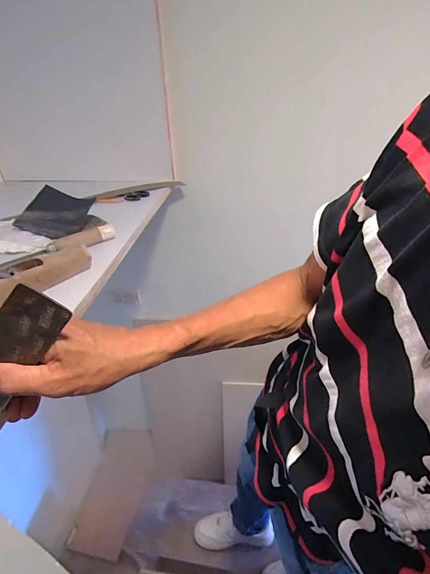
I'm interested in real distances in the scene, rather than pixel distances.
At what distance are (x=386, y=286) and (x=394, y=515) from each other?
0.135 metres

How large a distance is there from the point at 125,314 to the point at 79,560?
116.5 centimetres

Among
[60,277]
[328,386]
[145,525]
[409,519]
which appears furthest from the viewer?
[145,525]

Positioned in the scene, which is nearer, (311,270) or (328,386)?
(328,386)

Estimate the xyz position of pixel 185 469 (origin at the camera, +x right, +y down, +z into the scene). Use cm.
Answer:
(-16.0, 98.4, 161.3)

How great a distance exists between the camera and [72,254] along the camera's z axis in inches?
18.56

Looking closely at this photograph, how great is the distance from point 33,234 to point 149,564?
139.3cm

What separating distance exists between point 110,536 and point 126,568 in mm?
153

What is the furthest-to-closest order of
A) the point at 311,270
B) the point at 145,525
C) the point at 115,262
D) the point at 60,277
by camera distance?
the point at 145,525 > the point at 115,262 > the point at 60,277 > the point at 311,270

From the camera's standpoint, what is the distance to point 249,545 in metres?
1.066

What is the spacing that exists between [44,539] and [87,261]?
5.256 ft

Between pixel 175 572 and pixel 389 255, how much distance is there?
1605 mm

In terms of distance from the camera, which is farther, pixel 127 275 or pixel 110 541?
pixel 110 541

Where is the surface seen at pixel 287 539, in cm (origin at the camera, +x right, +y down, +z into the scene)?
(18.8, 65.5, 77.6)

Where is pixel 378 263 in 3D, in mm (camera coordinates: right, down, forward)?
(119, -17, 218)

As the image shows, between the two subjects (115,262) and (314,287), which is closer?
(314,287)

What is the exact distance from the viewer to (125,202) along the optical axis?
76.6cm

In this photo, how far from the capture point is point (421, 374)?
173mm

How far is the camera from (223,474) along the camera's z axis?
1612mm

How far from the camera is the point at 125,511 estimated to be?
149.8 cm

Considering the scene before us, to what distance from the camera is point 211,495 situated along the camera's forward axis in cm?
119.1

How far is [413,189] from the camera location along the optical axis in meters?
0.202

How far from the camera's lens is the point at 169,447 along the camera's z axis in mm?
1608
